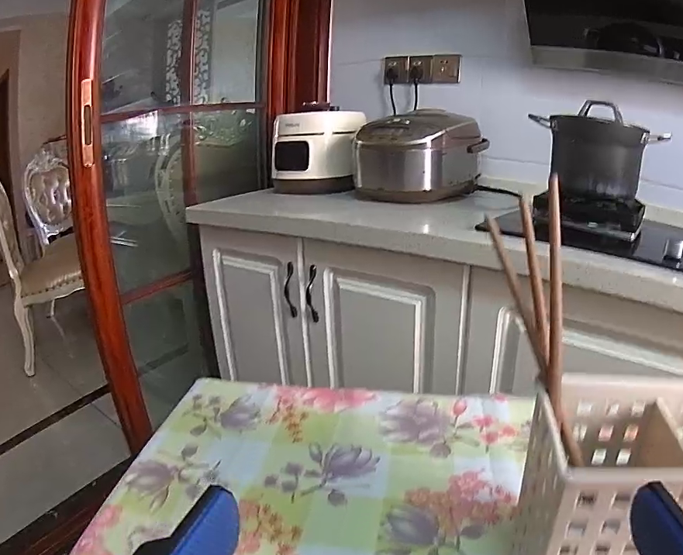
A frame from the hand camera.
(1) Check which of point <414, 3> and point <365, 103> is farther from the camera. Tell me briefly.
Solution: Point <365, 103> is the farther one.
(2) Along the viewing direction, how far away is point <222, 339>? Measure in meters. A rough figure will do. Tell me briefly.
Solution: Depth: 1.3 m.
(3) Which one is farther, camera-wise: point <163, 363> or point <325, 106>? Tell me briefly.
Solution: Farther: point <163, 363>
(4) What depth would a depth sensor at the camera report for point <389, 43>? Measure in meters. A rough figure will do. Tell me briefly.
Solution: The camera is 1.4 m from point <389, 43>.
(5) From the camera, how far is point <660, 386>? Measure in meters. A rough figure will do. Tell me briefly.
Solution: Estimated at 0.2 m.
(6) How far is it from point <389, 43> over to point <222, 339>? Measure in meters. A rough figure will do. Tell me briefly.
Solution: About 1.0 m, straight-line.
